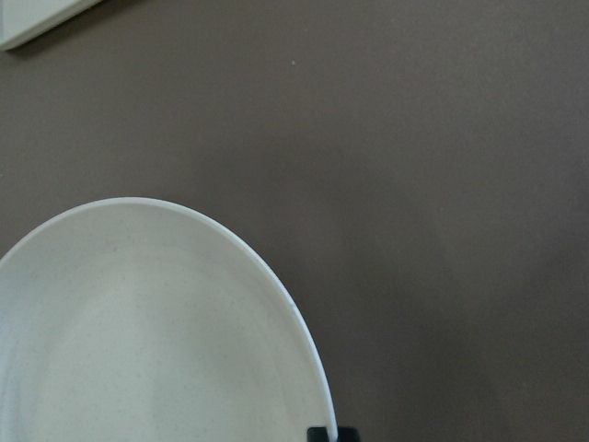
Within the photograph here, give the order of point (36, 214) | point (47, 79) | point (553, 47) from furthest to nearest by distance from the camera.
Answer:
1. point (47, 79)
2. point (36, 214)
3. point (553, 47)

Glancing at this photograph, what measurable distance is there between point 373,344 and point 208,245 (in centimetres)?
8.5

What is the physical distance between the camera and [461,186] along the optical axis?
0.613 feet

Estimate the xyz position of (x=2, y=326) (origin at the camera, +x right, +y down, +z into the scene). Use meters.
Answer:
(-0.148, 0.054, 0.213)

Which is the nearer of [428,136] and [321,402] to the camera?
[321,402]

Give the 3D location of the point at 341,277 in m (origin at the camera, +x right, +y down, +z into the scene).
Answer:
(0.021, 0.027, 0.198)

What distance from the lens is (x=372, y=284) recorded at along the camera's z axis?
0.630 feet

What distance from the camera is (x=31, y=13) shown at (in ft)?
1.024

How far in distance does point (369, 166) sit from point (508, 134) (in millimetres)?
61

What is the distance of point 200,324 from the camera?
196mm

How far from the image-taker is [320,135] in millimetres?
216

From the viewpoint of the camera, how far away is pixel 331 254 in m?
0.202

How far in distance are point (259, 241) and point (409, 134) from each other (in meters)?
0.089

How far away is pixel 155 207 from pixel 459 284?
13.7 centimetres

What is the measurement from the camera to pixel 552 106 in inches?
7.08

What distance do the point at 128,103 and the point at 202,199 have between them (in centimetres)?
9.0

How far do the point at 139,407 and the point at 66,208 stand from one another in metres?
0.137

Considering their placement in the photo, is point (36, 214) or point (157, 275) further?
point (36, 214)

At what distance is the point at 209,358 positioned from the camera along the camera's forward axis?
0.639 ft

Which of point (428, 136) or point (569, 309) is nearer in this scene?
point (569, 309)

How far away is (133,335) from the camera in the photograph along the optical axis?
0.208m

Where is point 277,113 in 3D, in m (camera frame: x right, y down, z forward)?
(-0.010, -0.057, 0.228)

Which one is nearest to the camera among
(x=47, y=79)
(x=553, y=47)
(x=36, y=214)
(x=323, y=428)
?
(x=323, y=428)
